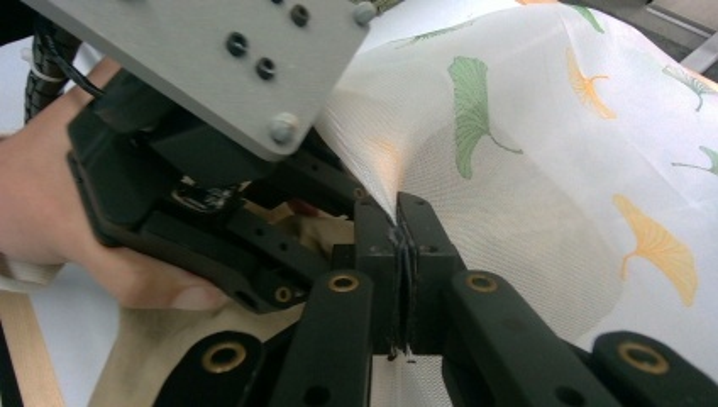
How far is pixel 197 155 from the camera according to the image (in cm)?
11.0

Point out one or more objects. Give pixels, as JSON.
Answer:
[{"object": "white leaf-print mesh bag", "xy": [542, 170]}]

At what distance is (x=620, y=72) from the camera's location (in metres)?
0.282

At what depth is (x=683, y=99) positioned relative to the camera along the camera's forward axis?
282 millimetres

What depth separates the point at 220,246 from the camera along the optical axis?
0.429 ft

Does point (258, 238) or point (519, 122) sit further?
point (519, 122)

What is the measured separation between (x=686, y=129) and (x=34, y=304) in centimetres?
47.8

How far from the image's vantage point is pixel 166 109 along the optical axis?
0.107 metres

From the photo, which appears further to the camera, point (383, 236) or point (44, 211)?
point (44, 211)

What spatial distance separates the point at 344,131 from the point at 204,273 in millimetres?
74

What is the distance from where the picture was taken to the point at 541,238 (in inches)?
8.44

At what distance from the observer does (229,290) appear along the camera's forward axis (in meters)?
0.143

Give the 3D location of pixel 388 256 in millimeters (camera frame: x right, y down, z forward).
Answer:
(7, 12, 81)

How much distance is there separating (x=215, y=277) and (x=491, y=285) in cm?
10.3

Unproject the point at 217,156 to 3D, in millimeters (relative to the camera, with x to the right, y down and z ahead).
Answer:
(-42, -14, 109)

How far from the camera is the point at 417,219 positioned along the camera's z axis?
0.094 metres

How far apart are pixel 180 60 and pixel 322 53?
0.113ft

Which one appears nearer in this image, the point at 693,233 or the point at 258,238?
the point at 258,238
